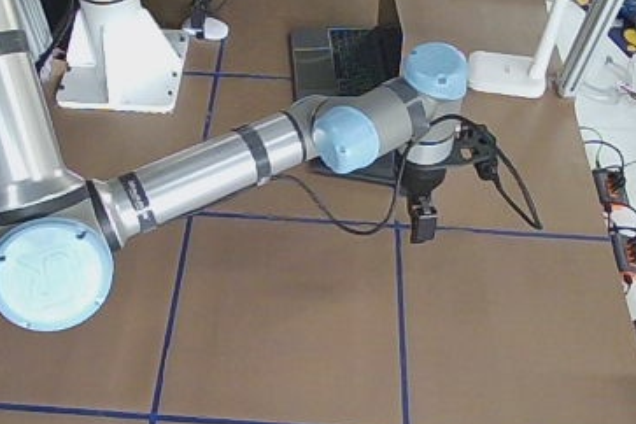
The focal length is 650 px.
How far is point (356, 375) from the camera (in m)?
1.063
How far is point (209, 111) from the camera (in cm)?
140.8
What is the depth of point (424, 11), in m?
1.627
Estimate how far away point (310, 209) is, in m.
1.259
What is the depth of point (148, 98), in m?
1.412
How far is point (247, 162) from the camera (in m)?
0.830
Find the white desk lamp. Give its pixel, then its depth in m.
(491, 74), 1.450 m
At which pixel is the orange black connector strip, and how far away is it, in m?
(631, 249), 1.284 m
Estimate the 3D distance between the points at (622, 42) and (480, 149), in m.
1.115
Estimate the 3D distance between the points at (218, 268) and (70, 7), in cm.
65.6
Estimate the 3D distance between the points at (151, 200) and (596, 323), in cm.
80.1
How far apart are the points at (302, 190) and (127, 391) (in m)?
0.511
